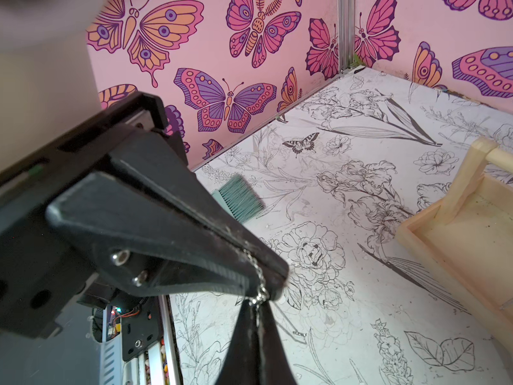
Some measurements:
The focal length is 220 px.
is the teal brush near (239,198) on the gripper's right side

no

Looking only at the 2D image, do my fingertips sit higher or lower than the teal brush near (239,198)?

lower

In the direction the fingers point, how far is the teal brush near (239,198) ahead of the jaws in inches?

14.0 inches

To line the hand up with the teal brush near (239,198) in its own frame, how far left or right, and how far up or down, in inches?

left: 1.3 inches / down: 5.6 inches

